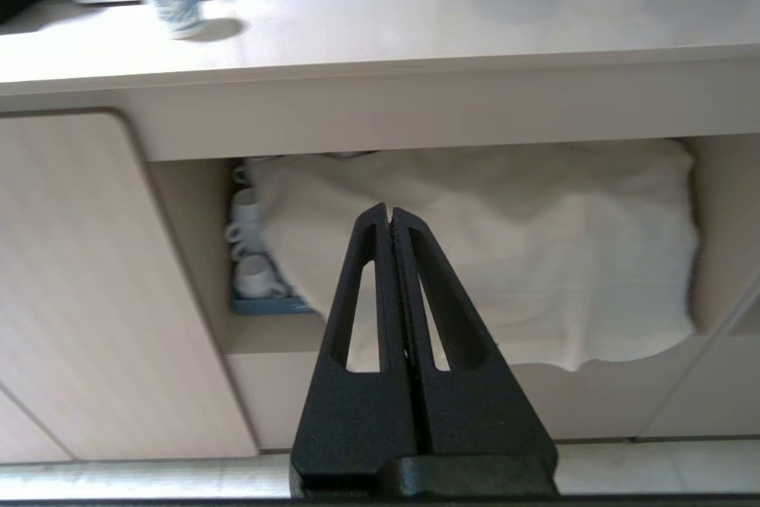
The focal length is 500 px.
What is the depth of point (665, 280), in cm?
79.7
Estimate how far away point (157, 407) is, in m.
0.906
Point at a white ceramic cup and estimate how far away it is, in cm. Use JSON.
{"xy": [257, 282], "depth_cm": 84.7}
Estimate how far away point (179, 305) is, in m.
0.708
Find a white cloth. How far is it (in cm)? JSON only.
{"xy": [560, 221], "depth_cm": 75.0}
